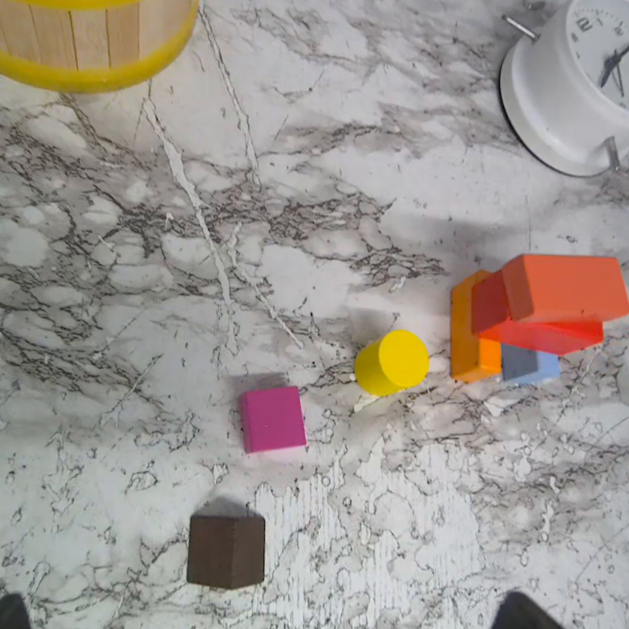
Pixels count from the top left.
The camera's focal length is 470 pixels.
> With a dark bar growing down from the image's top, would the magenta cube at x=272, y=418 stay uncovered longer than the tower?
yes
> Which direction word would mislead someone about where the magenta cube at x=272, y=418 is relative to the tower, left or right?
right
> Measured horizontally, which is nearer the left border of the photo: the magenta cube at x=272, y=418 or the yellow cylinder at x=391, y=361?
the magenta cube
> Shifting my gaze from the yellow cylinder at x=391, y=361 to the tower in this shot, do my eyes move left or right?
right
